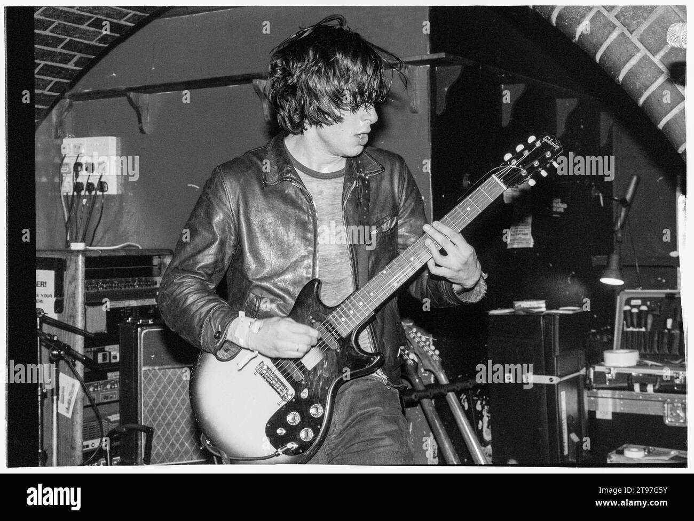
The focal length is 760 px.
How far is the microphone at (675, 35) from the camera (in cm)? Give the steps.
Opposite edges: (677, 22), (677, 48)
True span parallel to the image plane ≈ 7.0 cm
Apparent span = 48 - 22 = 26 px
Depth = focal length × true span / apparent span = 760 × 7.0 / 26 = 204.6 cm
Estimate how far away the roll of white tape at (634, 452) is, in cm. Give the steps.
Opposite edges: (623, 451), (646, 451)
True span parallel to the image plane ≈ 10.5 cm
Apparent span = 646 - 623 = 23 px
Depth = focal length × true span / apparent span = 760 × 10.5 / 23 = 347.0 cm
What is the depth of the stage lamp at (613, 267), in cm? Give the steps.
Opposite edges: (612, 253), (612, 286)
True span parallel to the image plane ≈ 18.4 cm
Apparent span = 286 - 253 = 33 px
Depth = focal length × true span / apparent span = 760 × 18.4 / 33 = 423.8 cm
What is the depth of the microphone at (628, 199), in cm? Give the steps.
Opposite edges: (634, 175), (614, 231)
True span parallel to the image plane ≈ 39.0 cm
Apparent span = √((634 - 614)² + (231 - 175)²) = 59 px
Depth = focal length × true span / apparent span = 760 × 39.0 / 59 = 502.4 cm
